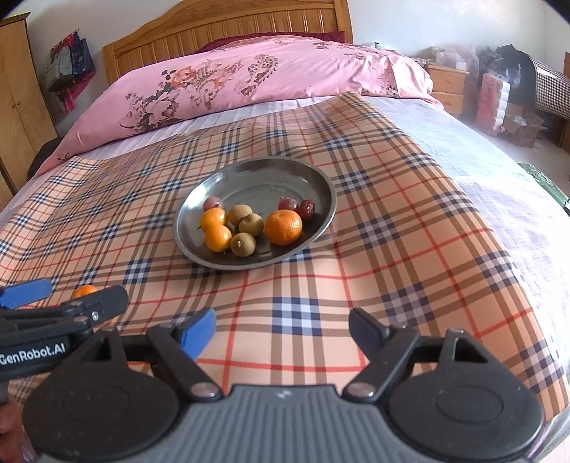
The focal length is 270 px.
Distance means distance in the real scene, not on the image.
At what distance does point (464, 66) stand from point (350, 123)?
1936 mm

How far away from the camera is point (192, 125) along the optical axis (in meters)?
0.740

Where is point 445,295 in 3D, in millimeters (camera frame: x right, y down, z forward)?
(141, 40, 201)

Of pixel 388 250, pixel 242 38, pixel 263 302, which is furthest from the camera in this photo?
pixel 242 38

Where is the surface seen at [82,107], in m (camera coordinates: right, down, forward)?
(-1.857, -1.322, 1.656)

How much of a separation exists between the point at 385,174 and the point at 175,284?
0.302 meters

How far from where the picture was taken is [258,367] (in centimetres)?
17.1

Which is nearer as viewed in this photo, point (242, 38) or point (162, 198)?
point (162, 198)

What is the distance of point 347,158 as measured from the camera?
38.0cm

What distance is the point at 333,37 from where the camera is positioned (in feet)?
4.684

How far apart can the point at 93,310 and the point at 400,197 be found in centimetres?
32.2

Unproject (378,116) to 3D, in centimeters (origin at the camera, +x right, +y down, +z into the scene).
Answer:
(18.4, -26.1, 45.0)

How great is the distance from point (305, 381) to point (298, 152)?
0.350m

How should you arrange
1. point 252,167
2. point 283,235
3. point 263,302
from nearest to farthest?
point 263,302 → point 283,235 → point 252,167

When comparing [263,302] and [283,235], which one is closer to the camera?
[263,302]

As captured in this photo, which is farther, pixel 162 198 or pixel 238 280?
pixel 162 198

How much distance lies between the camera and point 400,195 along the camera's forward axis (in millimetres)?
299

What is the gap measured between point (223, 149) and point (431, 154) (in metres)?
0.422

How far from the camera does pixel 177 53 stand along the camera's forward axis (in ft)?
4.885

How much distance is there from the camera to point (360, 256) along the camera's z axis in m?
0.272

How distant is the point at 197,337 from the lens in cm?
9.9

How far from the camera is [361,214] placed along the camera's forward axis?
0.309 metres

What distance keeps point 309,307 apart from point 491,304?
161mm
